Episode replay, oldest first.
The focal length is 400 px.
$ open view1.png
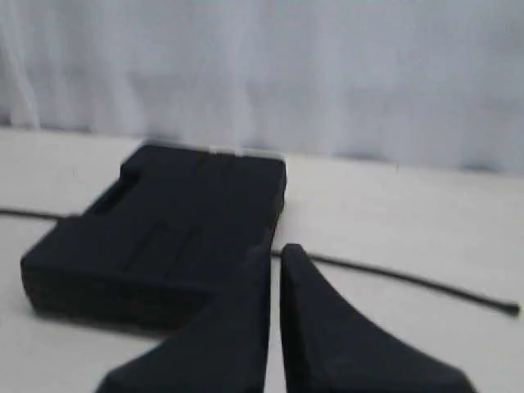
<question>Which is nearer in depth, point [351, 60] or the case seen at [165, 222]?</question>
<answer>The case seen at [165, 222]</answer>
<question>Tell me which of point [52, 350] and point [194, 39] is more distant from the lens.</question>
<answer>Point [194, 39]</answer>
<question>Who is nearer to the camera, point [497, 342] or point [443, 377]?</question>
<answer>Point [443, 377]</answer>
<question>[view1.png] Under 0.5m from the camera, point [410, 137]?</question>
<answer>No</answer>
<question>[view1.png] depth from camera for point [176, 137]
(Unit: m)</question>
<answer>Roughly 0.726m</answer>
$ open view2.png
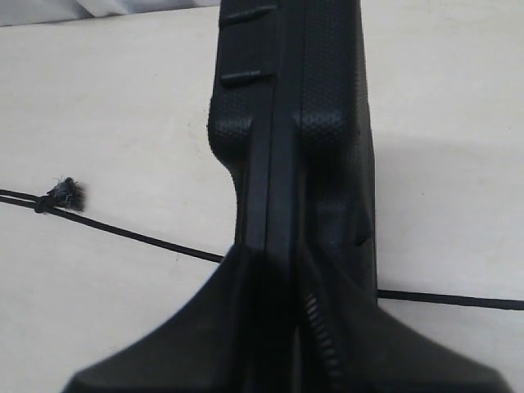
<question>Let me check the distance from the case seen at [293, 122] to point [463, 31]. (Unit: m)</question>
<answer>Roughly 0.288m</answer>
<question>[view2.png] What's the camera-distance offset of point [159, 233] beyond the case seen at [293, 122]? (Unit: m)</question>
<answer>Roughly 0.267m</answer>
